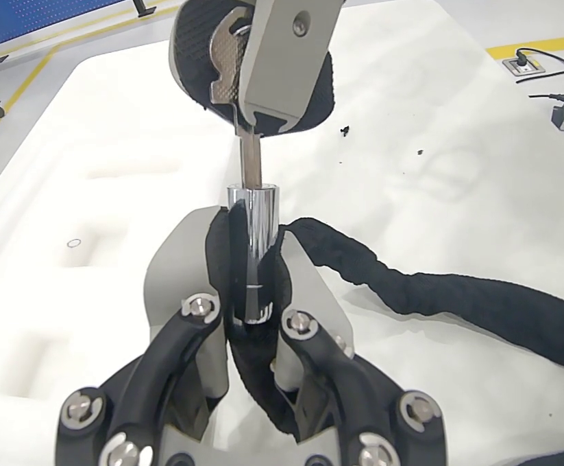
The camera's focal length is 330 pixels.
Q1. Looking at this photo, what's the depth of the spot at (x=560, y=380)? Round it. Tell me briefly.
A1. 18 cm from the camera.

Q2. what is distance of the key near (x=226, y=55) to the camera
Round it. Answer in a sentence.
A2. It's 10 cm away.

Q3. I'd like the distance from the camera to the lock near (x=260, y=226). Round it. Answer in a sentence.
A3. Its depth is about 11 cm.

Q4. Depth check: is the spot at (x=284, y=301) in front of the spot at (x=393, y=266) from the camera's point of view? (yes/no)
A4. Yes

